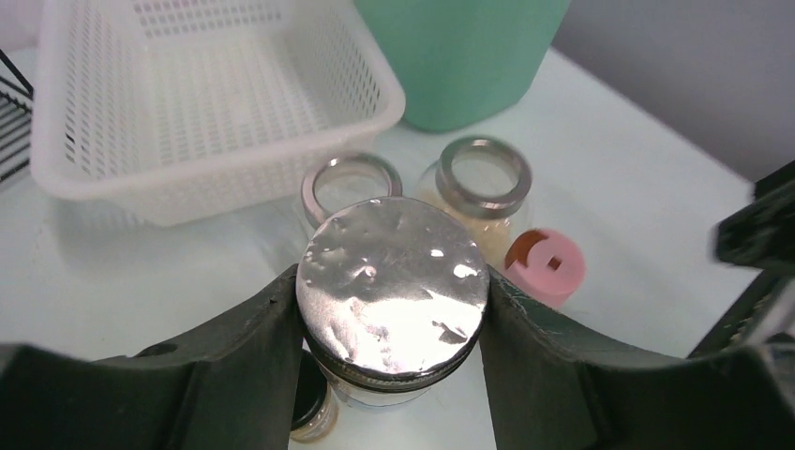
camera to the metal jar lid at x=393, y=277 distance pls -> About 11.7 cm.
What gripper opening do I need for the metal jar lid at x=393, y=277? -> About 5.4 cm.
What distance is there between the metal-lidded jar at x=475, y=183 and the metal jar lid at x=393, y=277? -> About 18.6 cm.
